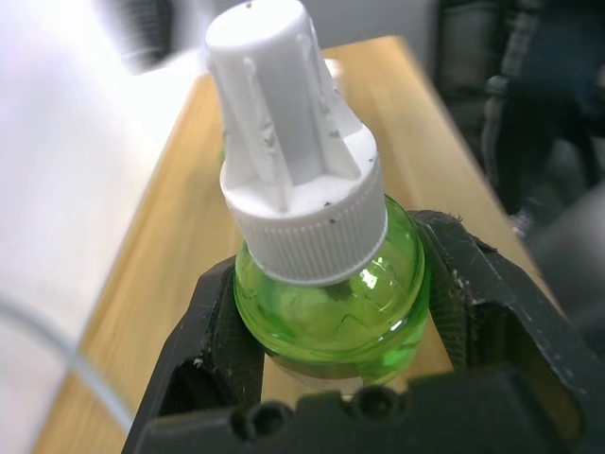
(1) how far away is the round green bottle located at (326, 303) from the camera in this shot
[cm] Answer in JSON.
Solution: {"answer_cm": 7.0}
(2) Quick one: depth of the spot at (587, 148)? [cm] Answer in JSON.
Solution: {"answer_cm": 83.1}
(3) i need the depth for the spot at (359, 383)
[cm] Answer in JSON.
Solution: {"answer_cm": 7.8}
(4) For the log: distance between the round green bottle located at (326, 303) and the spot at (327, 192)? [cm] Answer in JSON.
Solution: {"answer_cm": 2.2}
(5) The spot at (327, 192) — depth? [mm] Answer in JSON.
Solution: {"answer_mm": 60}
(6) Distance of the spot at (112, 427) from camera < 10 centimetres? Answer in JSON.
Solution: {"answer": false}
